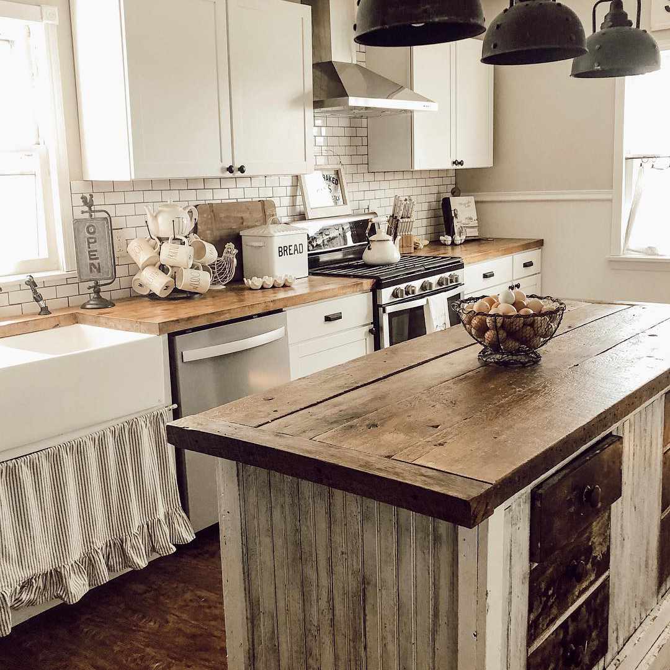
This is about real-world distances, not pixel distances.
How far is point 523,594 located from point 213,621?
1442 mm

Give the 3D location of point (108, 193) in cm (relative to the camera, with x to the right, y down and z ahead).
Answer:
(-107, -67, 369)

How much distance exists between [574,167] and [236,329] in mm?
3285

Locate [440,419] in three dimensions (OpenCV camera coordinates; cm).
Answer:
(26, 21, 190)

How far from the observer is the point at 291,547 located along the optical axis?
6.33ft

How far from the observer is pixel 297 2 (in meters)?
4.48

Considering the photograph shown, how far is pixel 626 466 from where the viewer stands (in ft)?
7.19

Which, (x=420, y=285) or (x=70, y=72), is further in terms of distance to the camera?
(x=420, y=285)

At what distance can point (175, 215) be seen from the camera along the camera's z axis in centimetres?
353

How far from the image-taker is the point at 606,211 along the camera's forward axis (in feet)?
18.0

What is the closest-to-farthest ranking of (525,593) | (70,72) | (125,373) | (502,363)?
(525,593) < (502,363) < (125,373) < (70,72)

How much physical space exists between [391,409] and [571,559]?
58 cm

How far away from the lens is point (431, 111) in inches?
201

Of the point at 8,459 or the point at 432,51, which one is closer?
the point at 8,459

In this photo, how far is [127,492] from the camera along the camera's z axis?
299 centimetres

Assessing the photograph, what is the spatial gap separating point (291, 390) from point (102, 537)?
117cm

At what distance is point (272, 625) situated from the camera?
2.01m

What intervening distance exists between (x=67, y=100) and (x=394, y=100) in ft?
6.11

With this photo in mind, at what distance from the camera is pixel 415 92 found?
499cm

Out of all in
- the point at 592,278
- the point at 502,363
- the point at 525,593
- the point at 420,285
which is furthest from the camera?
the point at 592,278

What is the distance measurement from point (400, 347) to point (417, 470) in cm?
121

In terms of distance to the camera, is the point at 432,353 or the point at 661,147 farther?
the point at 661,147

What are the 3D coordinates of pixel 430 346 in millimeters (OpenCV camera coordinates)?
(334, 40, 2727)
